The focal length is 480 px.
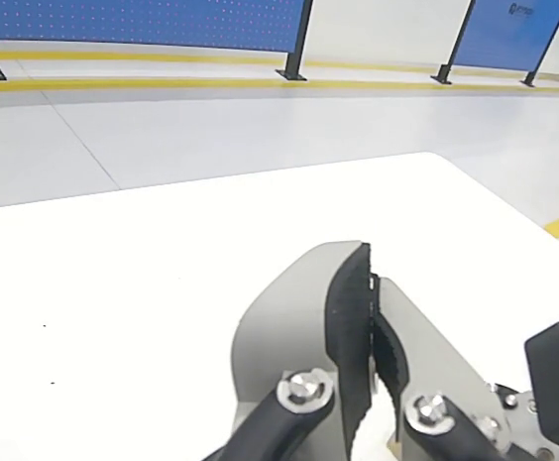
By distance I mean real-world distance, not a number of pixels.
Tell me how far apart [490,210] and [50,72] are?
1.975 m

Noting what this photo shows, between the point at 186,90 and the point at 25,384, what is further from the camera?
the point at 186,90

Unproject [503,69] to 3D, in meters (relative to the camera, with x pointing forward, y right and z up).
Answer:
(4.168, 2.014, 1.493)

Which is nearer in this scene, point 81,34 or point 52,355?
point 52,355

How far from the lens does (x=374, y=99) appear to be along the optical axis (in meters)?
2.827

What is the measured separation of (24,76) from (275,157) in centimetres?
98.7

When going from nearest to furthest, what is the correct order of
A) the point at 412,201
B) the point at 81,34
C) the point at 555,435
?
the point at 555,435 → the point at 412,201 → the point at 81,34

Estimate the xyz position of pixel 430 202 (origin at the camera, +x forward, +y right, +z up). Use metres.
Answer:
(0.699, 0.225, 0.044)

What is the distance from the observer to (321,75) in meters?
2.917

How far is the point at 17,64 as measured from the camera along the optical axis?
2.139 meters

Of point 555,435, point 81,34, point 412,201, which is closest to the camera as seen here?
point 555,435

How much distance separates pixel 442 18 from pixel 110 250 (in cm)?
341.0

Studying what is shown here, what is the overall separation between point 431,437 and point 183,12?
2523 millimetres

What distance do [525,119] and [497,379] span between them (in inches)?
134.07

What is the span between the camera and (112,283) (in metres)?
0.462

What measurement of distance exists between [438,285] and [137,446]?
1.197 feet

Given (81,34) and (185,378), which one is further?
(81,34)

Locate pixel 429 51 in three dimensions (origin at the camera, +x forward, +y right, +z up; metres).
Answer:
(3.412, 1.070, 1.301)

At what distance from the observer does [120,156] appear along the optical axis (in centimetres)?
179.0

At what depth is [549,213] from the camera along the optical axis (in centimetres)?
225.7

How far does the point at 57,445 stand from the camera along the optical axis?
0.330 m

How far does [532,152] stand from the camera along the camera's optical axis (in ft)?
9.369

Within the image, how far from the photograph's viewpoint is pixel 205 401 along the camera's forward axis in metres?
0.373
